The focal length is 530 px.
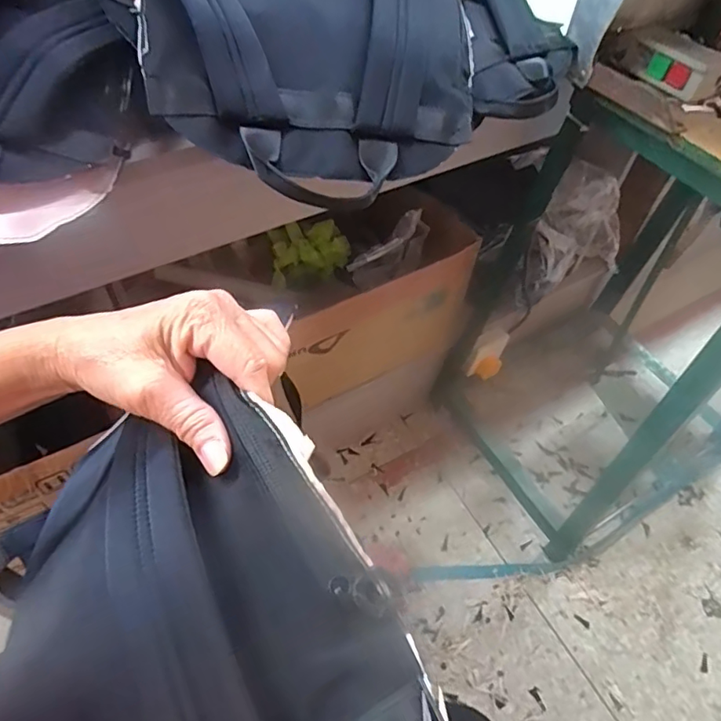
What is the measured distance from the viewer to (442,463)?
1.158m

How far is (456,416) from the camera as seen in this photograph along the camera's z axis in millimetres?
1232

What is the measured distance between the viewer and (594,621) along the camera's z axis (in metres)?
0.978

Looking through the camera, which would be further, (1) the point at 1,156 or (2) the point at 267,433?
(1) the point at 1,156

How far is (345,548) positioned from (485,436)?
3.353 feet

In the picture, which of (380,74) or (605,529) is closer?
(380,74)

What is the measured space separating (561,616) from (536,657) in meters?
0.089

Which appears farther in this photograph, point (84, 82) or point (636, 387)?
point (636, 387)

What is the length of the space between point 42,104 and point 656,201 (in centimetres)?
110.3

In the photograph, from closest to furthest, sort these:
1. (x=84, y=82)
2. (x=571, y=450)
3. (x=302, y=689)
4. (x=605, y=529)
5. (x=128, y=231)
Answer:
(x=302, y=689), (x=84, y=82), (x=128, y=231), (x=605, y=529), (x=571, y=450)

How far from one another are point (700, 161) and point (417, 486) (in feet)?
2.616

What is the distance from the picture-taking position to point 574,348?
131.1cm

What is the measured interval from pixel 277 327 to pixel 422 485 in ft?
2.890

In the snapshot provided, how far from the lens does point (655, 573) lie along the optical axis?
103.9 cm

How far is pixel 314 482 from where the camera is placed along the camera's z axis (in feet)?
0.755

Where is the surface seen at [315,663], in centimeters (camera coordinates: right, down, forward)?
(-1.7, 11.4, 20.5)

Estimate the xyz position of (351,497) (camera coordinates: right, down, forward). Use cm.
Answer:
(-1.9, 27.7, 108.8)

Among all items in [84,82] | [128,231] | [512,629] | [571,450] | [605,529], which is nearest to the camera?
[84,82]

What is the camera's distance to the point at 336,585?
0.209m

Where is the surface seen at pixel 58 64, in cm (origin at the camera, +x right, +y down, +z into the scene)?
(-22.4, -21.9, 38.5)

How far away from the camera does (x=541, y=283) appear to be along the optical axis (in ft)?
3.436

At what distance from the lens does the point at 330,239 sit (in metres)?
0.999

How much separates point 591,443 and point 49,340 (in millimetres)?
1184
